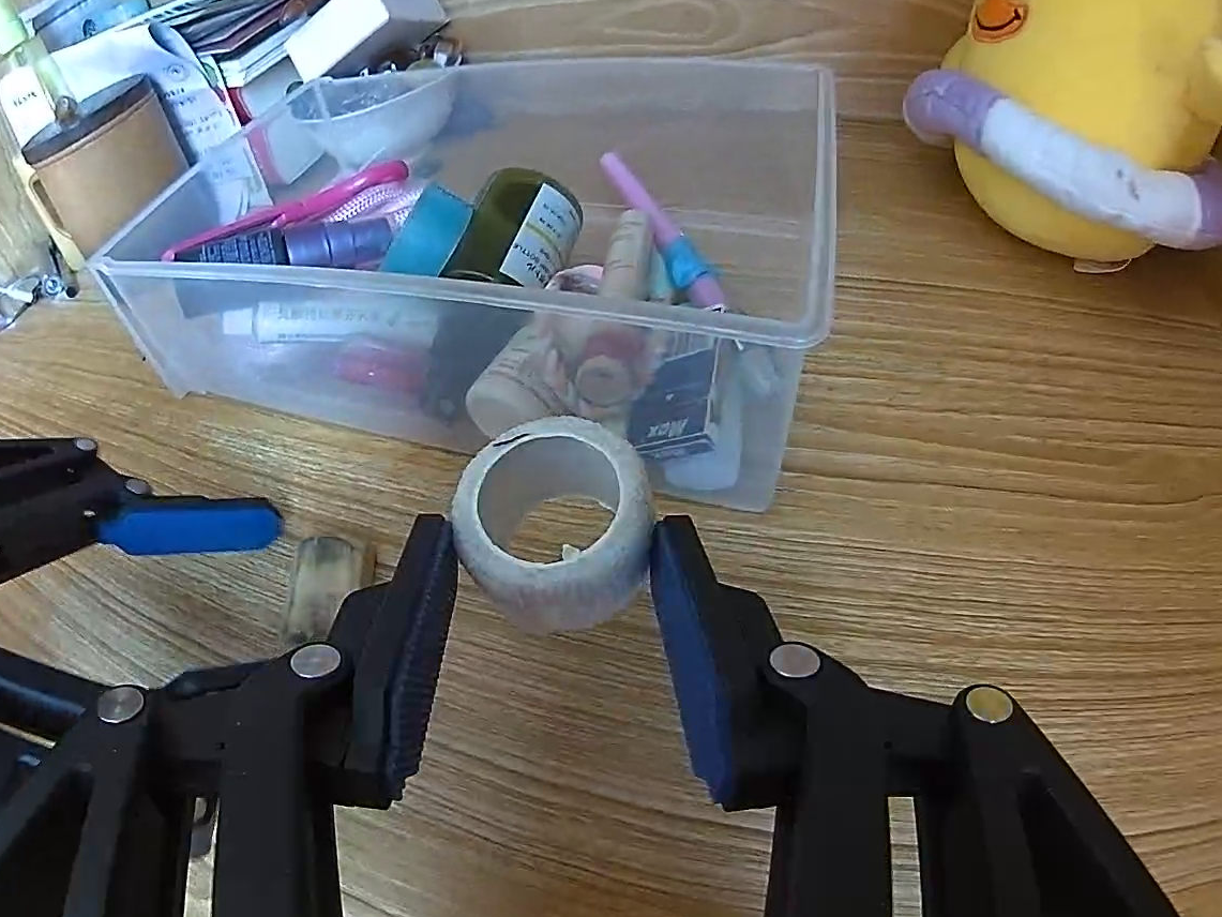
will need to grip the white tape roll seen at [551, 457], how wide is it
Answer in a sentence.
The width of the white tape roll seen at [551, 457] is 3.6 cm.
